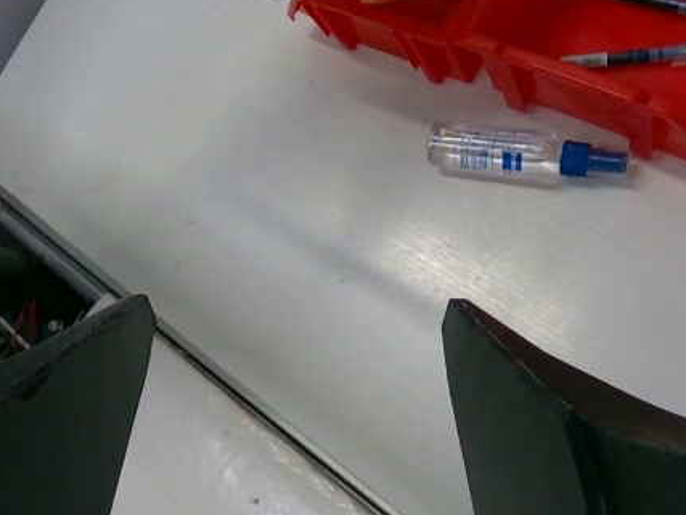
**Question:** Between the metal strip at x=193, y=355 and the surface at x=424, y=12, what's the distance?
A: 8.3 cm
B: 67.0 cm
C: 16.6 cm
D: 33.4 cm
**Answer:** D

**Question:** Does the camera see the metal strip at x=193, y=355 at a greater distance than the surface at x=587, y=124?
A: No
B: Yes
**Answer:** B

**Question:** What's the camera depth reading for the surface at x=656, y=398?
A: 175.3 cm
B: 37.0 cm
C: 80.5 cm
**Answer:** B

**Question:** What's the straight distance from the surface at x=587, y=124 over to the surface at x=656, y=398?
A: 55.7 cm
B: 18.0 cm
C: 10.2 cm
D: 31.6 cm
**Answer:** B

